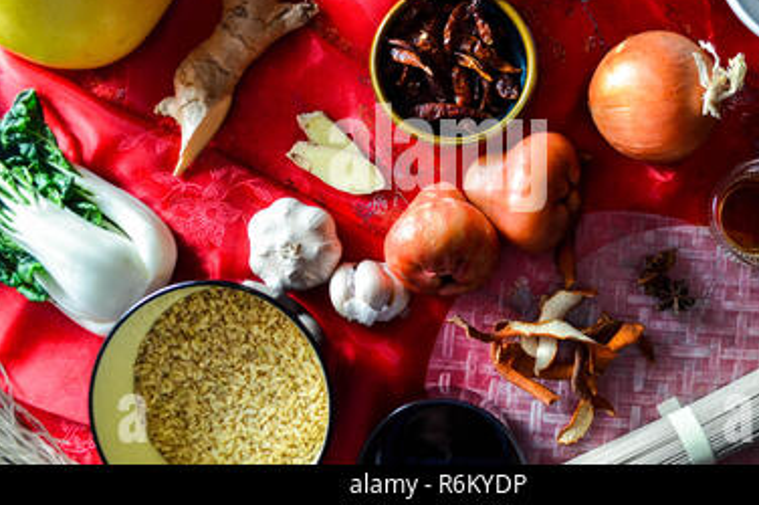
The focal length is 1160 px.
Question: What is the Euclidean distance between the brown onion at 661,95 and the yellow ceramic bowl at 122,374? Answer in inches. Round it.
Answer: 14 inches

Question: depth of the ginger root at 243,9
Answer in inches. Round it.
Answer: 27 inches

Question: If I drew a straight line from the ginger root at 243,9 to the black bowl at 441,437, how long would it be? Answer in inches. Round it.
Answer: 11 inches

